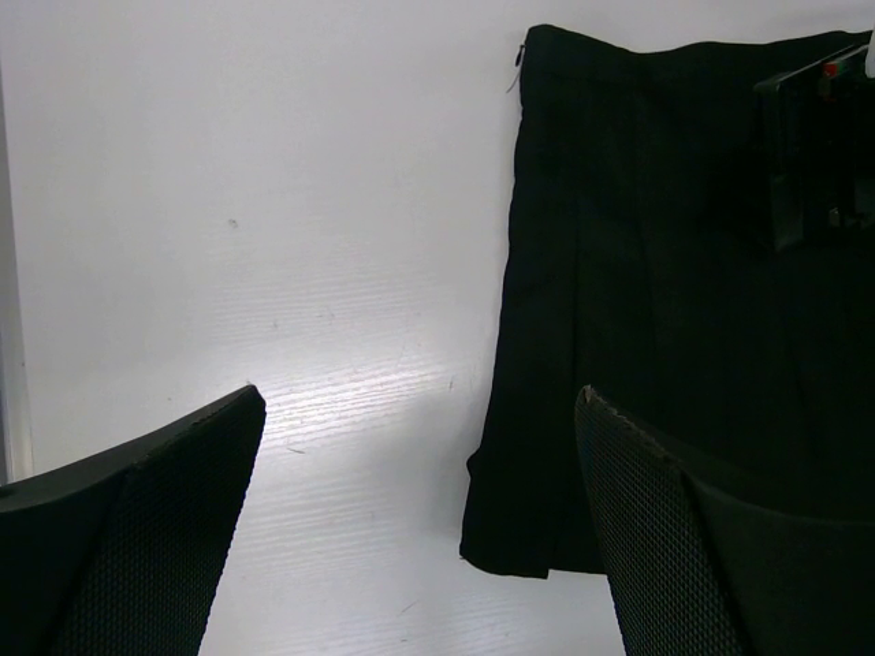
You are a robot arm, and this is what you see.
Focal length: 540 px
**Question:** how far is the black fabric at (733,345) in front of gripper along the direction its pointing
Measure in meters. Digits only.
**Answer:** 0.156

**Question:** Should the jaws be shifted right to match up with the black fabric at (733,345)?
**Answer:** yes

